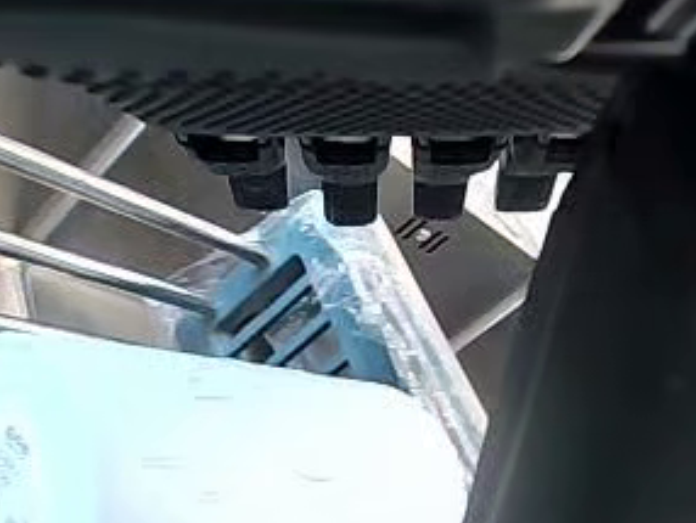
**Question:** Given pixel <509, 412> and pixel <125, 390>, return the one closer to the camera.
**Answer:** Pixel <509, 412>.

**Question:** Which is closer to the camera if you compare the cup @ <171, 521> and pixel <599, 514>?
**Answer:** Pixel <599, 514>.

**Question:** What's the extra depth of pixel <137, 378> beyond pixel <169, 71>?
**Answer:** ~7.3 centimetres.

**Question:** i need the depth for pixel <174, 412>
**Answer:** ~13.6 centimetres.

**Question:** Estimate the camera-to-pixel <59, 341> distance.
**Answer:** ~14.0 centimetres.

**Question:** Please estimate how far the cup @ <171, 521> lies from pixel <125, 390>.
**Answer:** ~2.5 centimetres.

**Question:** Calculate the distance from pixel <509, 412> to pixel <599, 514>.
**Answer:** ~1.4 centimetres.

